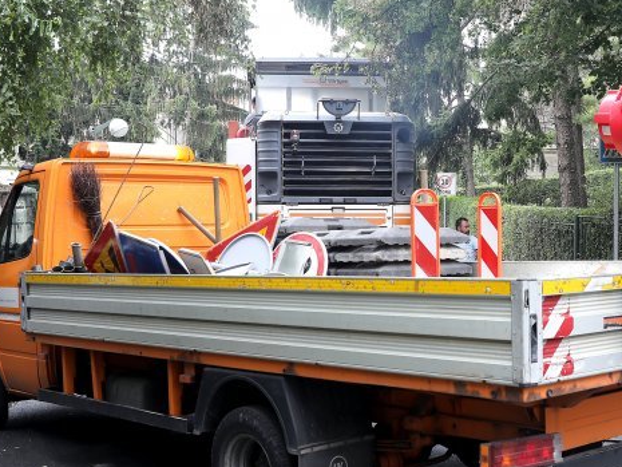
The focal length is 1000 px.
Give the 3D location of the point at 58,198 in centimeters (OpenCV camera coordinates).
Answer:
(-191, -26, 756)

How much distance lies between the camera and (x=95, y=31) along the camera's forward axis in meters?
10.8

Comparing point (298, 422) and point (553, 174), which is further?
point (553, 174)

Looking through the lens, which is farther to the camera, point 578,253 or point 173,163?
point 578,253

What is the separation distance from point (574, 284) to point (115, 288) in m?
3.17

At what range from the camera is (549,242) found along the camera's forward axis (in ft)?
65.4

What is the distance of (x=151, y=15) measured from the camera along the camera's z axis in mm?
11690

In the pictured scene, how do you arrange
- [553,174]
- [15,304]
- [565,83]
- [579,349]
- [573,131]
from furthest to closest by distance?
[553,174], [573,131], [565,83], [15,304], [579,349]

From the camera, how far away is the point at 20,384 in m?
7.85

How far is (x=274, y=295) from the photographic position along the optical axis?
489 cm

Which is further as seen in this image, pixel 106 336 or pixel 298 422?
pixel 106 336

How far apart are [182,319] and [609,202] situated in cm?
1665

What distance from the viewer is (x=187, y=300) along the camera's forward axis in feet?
18.2

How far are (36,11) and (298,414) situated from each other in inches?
257

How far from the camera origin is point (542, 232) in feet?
66.6

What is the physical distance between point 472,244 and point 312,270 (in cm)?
240

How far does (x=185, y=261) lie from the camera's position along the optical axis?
20.9ft

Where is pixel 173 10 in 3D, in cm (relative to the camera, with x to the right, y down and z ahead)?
(-173, -280, 1252)

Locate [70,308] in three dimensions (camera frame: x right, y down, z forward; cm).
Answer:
(-163, 51, 679)

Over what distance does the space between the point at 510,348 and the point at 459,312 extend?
10.9 inches

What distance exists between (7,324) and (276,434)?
3.74m

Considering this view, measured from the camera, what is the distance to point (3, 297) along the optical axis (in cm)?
804

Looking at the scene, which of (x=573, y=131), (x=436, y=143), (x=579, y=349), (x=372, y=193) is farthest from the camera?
(x=436, y=143)
